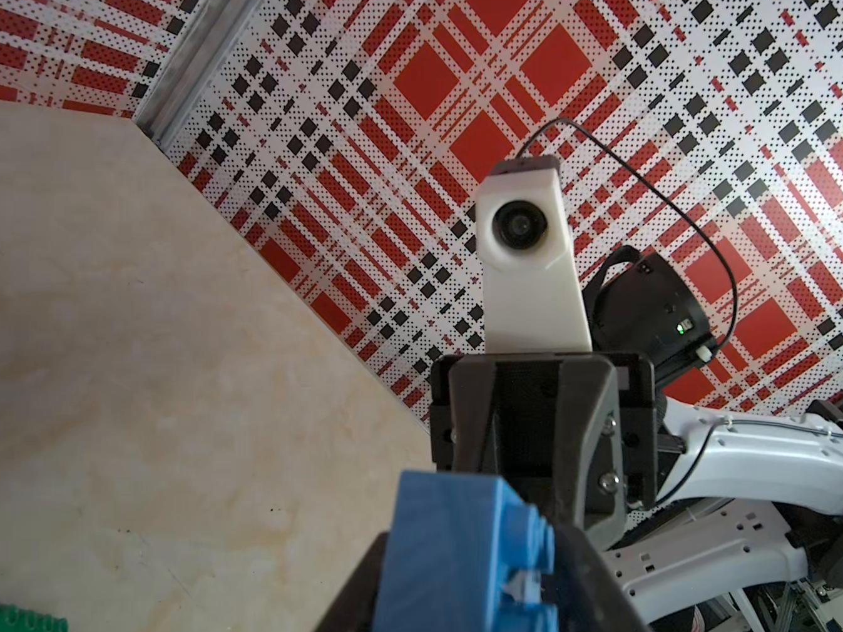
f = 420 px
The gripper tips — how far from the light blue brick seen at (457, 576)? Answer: The light blue brick seen at (457, 576) is 30mm away.
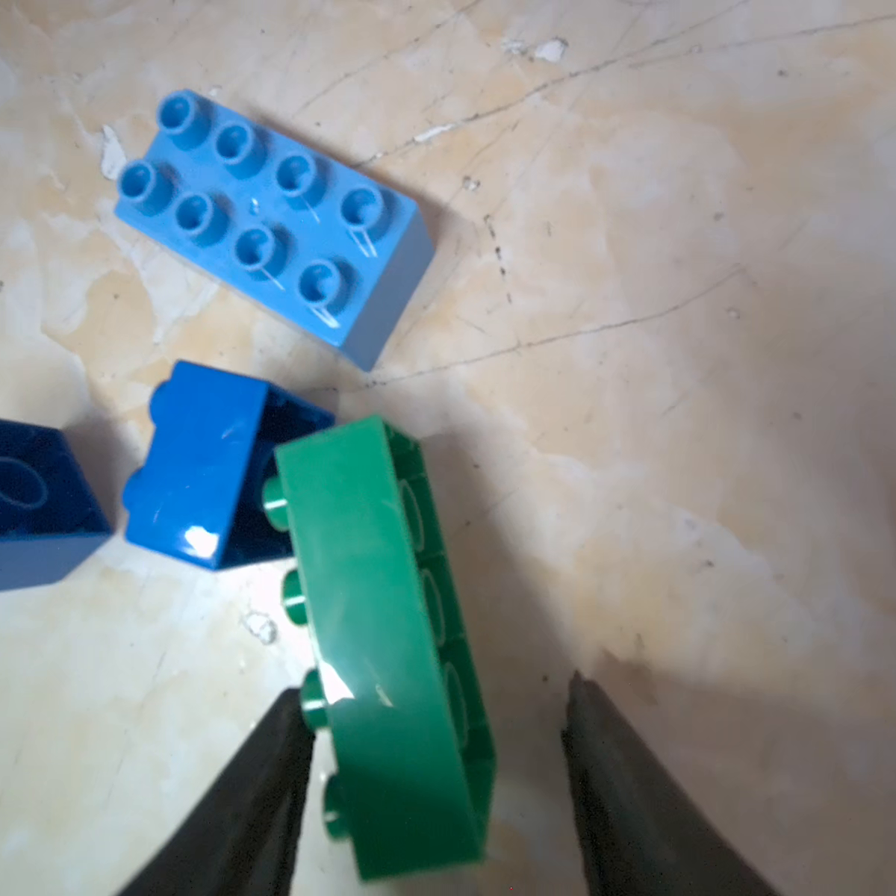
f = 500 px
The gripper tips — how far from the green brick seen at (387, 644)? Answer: The green brick seen at (387, 644) is 28mm away.
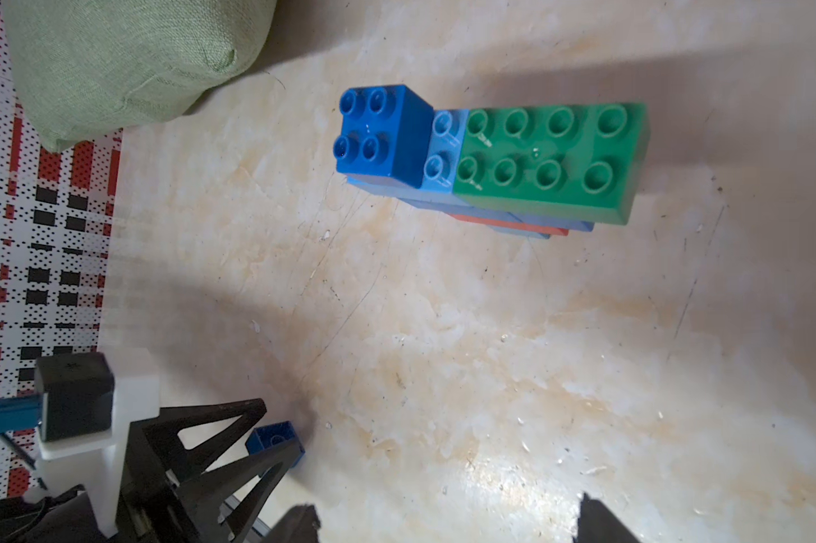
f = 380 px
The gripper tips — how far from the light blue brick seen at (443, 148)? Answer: The light blue brick seen at (443, 148) is 129mm away.
